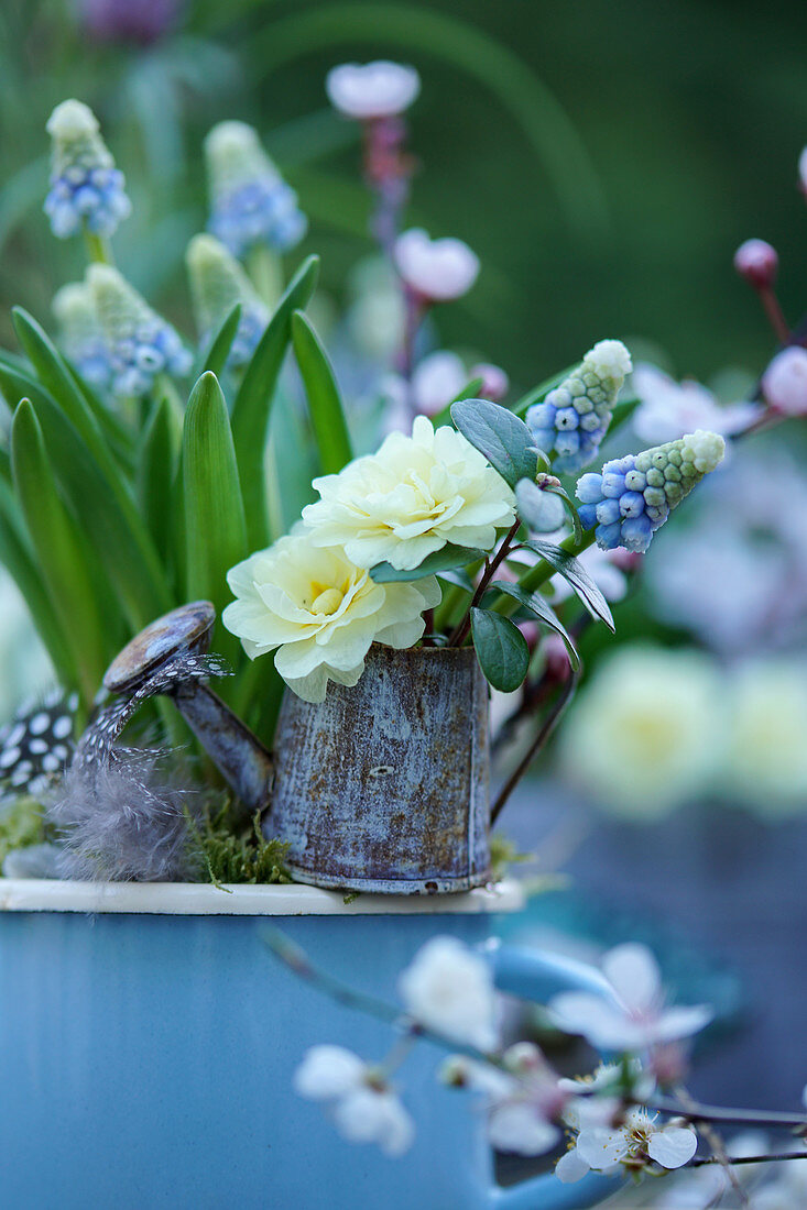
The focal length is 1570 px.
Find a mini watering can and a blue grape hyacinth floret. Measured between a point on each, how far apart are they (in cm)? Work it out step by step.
Mini watering can: pixel (336, 758), depth: about 31.9 cm
Blue grape hyacinth floret: pixel (645, 488), depth: about 28.7 cm
Gap in the image plane: about 7.8 cm
Depth gap = 31.9 - 28.7 = 3.2 cm
Distance = sqrt(gap in the image plane^2 + depth gap^2) = sqrt(7.8^2 + 3.2^2) = 8.4 cm
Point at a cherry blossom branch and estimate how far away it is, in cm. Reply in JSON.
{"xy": [364, 999], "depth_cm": 29.4}
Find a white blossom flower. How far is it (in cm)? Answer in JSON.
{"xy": [319, 612], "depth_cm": 31.4}
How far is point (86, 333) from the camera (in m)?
0.394
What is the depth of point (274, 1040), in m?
0.319
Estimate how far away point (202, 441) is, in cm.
32.5
